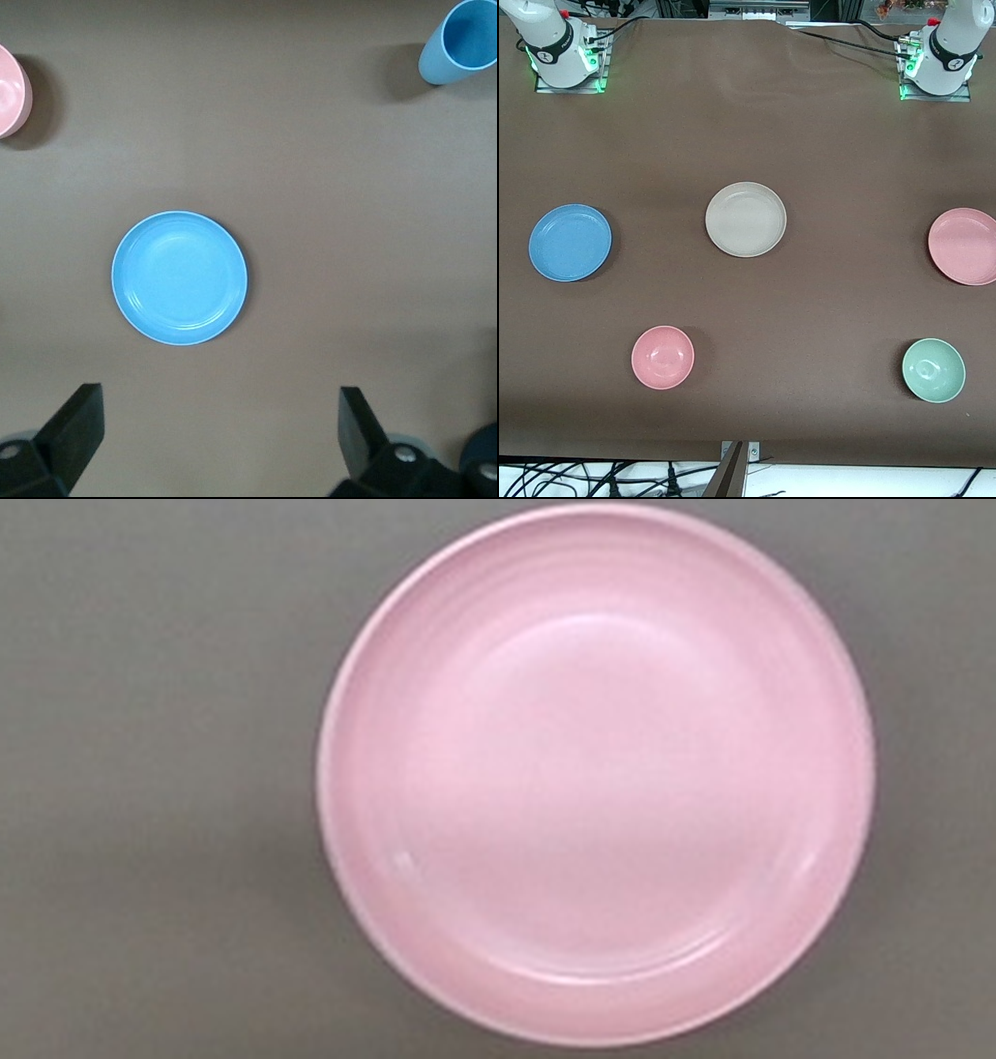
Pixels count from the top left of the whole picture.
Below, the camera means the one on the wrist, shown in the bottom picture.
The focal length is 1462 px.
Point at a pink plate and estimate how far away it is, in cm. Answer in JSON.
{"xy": [596, 779], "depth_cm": 54.3}
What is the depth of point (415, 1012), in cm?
56.6
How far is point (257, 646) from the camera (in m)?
0.53
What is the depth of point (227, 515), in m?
0.52
